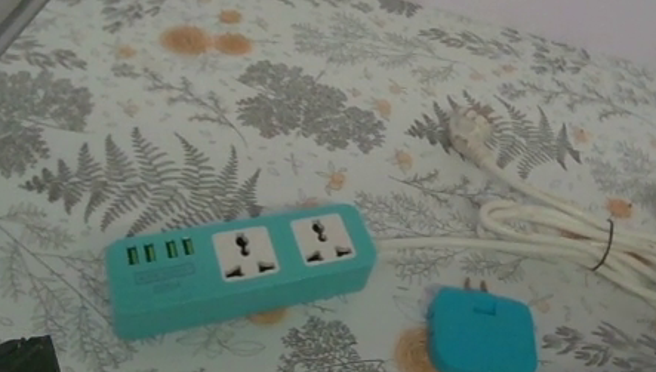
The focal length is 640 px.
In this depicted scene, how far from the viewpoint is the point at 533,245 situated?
0.442 meters

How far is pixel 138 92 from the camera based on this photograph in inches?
19.41

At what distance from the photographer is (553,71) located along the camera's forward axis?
2.033 ft

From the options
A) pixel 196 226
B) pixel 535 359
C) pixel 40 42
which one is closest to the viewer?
pixel 535 359

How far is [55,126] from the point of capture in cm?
45.6

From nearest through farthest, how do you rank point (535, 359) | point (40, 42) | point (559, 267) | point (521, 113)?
point (535, 359), point (559, 267), point (40, 42), point (521, 113)

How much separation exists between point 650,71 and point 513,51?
15.7 centimetres

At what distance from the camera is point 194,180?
45.2 cm

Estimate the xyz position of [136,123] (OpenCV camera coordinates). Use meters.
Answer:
(-0.141, -0.046, 0.474)

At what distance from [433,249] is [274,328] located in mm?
128

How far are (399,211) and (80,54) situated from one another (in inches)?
11.03

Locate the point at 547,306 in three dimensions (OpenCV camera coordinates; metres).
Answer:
(0.150, 0.082, 0.442)

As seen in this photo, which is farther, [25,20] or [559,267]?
[25,20]

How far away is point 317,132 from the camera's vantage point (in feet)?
1.656

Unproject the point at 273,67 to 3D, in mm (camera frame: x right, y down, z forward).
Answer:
(-47, -101, 543)

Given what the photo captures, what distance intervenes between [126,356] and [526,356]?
0.235 m

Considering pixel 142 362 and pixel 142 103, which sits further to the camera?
pixel 142 103

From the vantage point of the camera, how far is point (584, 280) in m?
0.462

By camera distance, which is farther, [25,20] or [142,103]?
[25,20]

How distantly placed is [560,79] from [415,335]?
0.334m

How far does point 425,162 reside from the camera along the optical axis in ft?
1.666

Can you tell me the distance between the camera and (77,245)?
402mm

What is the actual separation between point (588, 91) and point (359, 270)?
0.348 metres
